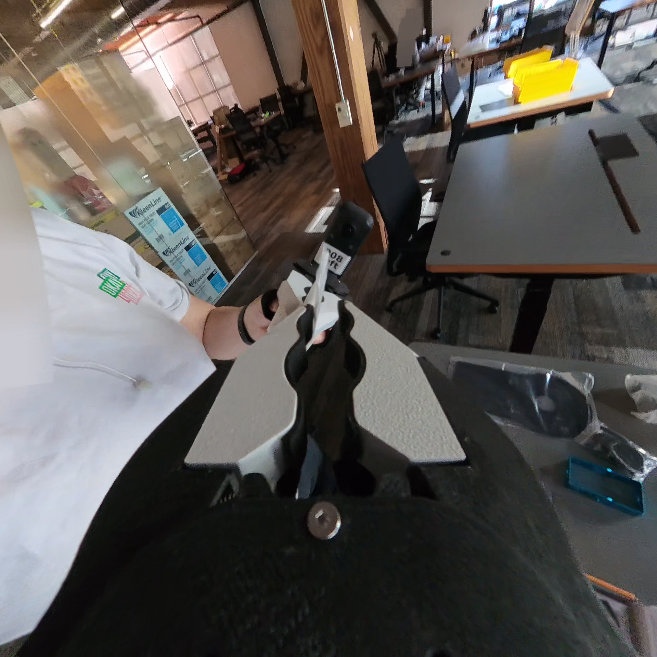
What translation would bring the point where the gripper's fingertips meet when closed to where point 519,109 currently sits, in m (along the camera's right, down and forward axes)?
(1.245, -1.408, 1.637)

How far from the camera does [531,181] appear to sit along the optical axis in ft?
3.925

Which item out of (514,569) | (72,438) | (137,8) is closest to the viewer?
(514,569)

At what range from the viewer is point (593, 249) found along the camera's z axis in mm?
847

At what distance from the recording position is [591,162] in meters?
1.162

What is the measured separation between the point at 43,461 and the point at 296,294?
282 mm

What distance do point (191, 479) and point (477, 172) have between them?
5.758 feet

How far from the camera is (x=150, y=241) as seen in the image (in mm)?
2172

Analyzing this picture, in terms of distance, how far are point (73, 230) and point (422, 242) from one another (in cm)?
148.6

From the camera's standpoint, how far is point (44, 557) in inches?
9.80

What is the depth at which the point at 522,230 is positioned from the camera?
3.294 feet

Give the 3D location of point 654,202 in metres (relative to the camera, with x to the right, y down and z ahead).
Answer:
(1.069, -0.413, 0.904)

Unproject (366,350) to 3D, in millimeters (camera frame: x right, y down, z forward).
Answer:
(14, 8, 99)

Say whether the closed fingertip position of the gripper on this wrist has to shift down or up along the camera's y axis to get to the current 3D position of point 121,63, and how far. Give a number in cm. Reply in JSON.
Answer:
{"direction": "up", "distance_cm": 185.1}

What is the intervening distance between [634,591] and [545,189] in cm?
127.4

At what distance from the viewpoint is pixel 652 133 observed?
2577 mm

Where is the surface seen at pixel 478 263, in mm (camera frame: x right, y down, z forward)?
(517, -225, 951)

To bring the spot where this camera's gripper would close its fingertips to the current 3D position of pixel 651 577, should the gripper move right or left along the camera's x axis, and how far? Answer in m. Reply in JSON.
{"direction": "right", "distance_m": 0.511}

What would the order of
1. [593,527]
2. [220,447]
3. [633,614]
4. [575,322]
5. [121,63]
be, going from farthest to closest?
[121,63] > [575,322] > [593,527] > [633,614] > [220,447]

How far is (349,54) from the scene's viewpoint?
5.134 ft

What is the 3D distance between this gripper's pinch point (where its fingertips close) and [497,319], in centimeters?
182.2

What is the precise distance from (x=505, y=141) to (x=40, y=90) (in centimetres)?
278.6

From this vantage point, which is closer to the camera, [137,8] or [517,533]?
[517,533]

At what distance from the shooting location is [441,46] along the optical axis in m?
4.907

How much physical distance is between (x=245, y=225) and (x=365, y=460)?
4.371 meters

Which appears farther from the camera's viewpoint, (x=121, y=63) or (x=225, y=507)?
(x=121, y=63)

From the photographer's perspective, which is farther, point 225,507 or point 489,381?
point 489,381
